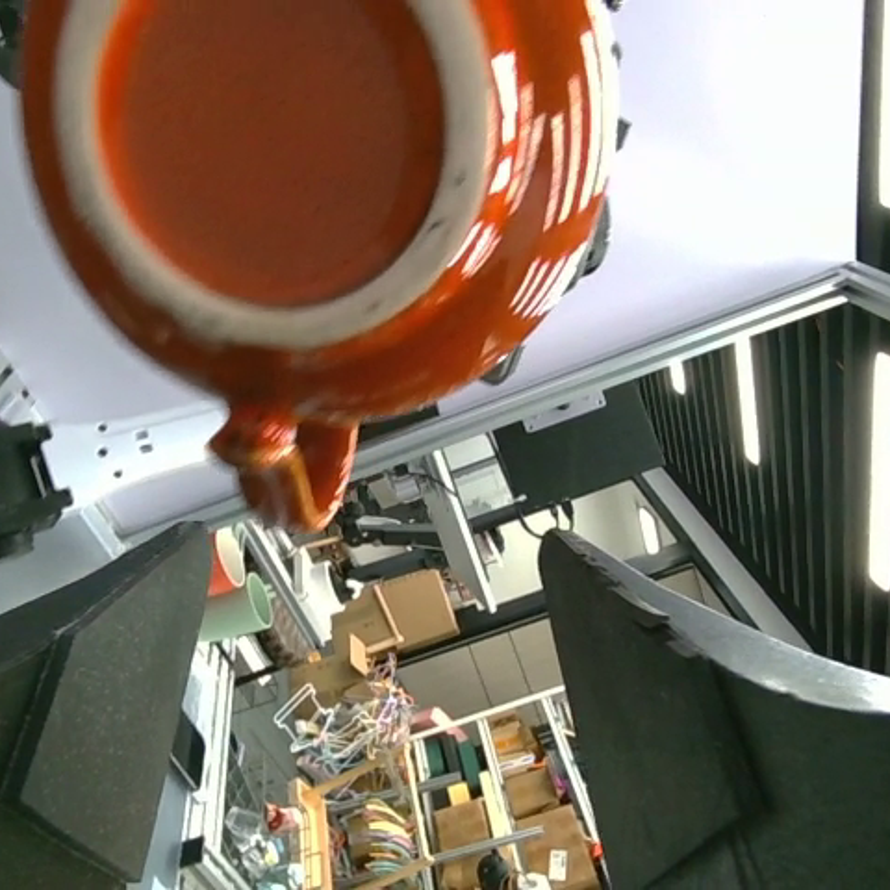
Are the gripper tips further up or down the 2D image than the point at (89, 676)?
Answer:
Up.
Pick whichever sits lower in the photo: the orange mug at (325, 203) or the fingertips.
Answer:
The fingertips.
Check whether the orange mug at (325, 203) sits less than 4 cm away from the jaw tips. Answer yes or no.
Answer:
No.
